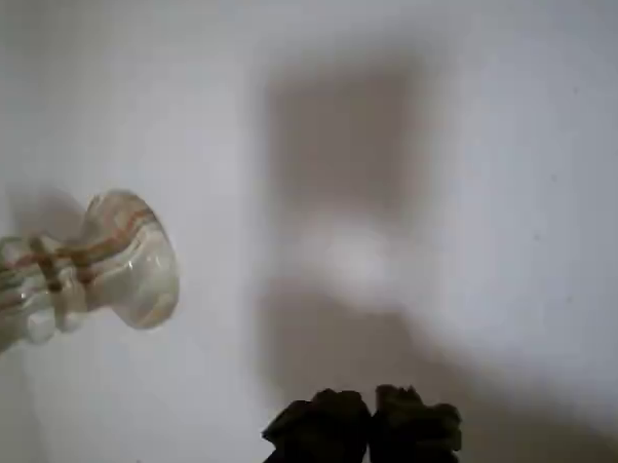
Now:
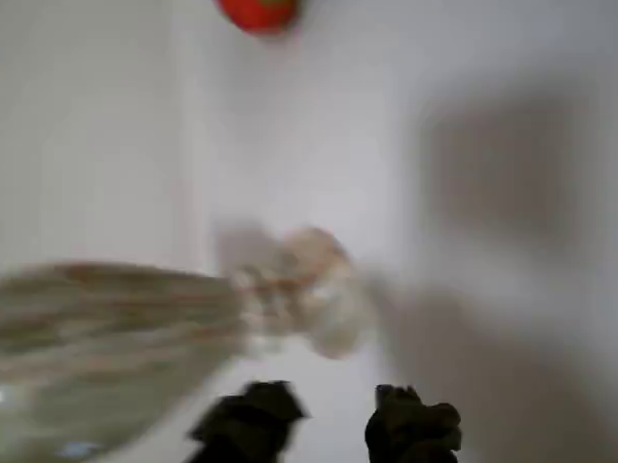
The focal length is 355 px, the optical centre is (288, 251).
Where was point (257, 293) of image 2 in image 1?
[42, 264]
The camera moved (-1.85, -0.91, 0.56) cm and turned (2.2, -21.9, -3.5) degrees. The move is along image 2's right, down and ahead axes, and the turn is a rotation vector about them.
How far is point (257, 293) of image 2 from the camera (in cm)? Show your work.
Match in image 1: (42, 264)
Lens distortion: small
Without the rotation = (42, 264) rotated by (-2.2, 21.9, 3.5) degrees = (206, 266)
Disparity in x = 206 - 257 = -51 px
Pixels from centre = 206 - 288 = -82 px
Depth = (focal length · move right - pixels from centre · move ahead) / disparity = (355 · (-1.85) - (-82) · 0.56) / (-51) = (-656.75 - (-45.92)) / (-51) = -610.83 / (-51) = 12.0 cm
